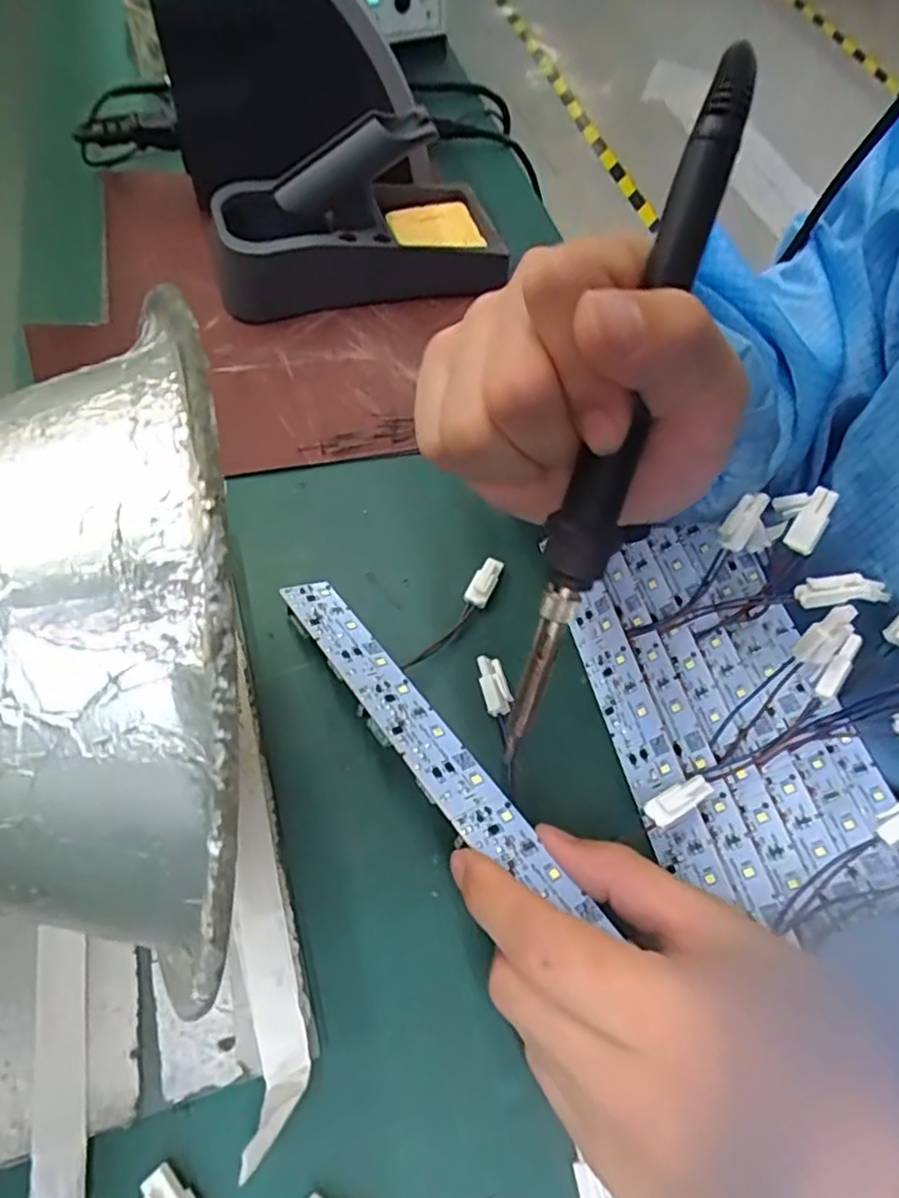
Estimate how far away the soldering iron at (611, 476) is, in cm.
18.5
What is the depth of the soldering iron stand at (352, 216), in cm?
38.4
